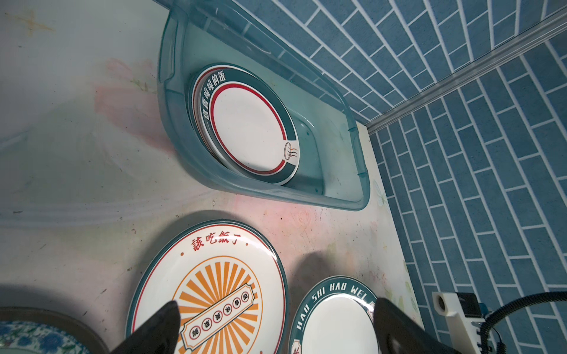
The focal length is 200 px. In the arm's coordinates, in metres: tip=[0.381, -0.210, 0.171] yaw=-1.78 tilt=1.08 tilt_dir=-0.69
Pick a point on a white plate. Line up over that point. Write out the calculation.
White plate: at (217, 269)
Going straight down, the gripper lands at: (176, 293)
Gap right in the image ≈ 0.041 m
Gap up in the image ≈ 0.024 m
Image right, in the arm's axes = (cos(yaw), sin(yaw)) = (cos(-1.78), sin(-1.78)) = (-0.208, -0.978)
Image up, in the arm's axes = (-sin(yaw), cos(yaw)) = (0.978, -0.208)
Move = gap right × image right + gap up × image up = 0.041 × (-0.208, -0.978) + 0.024 × (0.978, -0.208) = (0.015, -0.045) m
Goal = tip + move = (0.381, -0.210) + (0.015, -0.045) = (0.396, -0.255) m
Distance to move = √(0.015² + (-0.045)²) = 0.047 m
Lined up before the move (within 0.02 m)? 0.047 ≥ 0.02, so no
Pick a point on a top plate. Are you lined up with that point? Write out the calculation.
Top plate: at (241, 116)
Going straight down, the gripper lands at: (176, 293)
Gap right in the image ≈ 0.042 m
Gap up in the image ≈ 0.234 m
Image right, in the arm's axes = (cos(yaw), sin(yaw)) = (cos(-1.78), sin(-1.78)) = (-0.208, -0.978)
Image up, in the arm's axes = (-sin(yaw), cos(yaw)) = (0.978, -0.208)
Move = gap right × image right + gap up × image up = 0.042 × (-0.208, -0.978) + 0.234 × (0.978, -0.208) = (0.220, -0.090) m
Goal = tip + move = (0.381, -0.210) + (0.220, -0.090) = (0.601, -0.300) m
Distance to move = √(0.220² + (-0.090)²) = 0.238 m
Lined up (within 0.02 m)? 0.238 ≥ 0.02, so no
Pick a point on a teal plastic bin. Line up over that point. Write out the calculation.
Teal plastic bin: at (211, 32)
Going straight down, the gripper lands at: (176, 293)
Gap right in the image ≈ -0.021 m (measured in the arm's xy plane; from this camera angle, the point appears right of the landing spot)
Gap up in the image ≈ 0.382 m
Image right, in the arm's axes = (cos(yaw), sin(yaw)) = (cos(-1.78), sin(-1.78)) = (-0.208, -0.978)
Image up, in the arm's axes = (-sin(yaw), cos(yaw)) = (0.978, -0.208)
Move = gap right × image right + gap up × image up = -0.021 × (-0.208, -0.978) + 0.382 × (0.978, -0.208) = (0.378, -0.059) m
Goal = tip + move = (0.381, -0.210) + (0.378, -0.059) = (0.759, -0.269) m
Distance to move = √(0.378² + (-0.059)²) = 0.383 m
Lined up before the move (within 0.02 m)? 0.383 ≥ 0.02, so no
